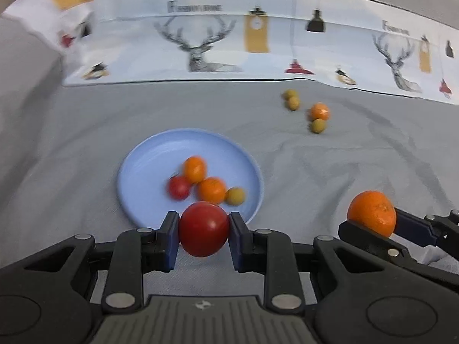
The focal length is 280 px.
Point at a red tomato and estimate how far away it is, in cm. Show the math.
Position in the image: (204, 222)
Endpoints: (204, 201), (204, 256)
Span in the image = 256 - 201 = 55 px
Real span ≈ 2.7 cm
Distance from the camera = focal length * real span / span in the image = 280 * 2.7 / 55 = 13.7 cm
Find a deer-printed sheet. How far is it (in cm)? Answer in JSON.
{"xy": [157, 30], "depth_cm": 63.2}
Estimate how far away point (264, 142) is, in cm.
47.6
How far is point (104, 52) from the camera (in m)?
0.624
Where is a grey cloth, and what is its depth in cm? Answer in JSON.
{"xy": [54, 145], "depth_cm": 42.1}
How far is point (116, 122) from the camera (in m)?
0.473
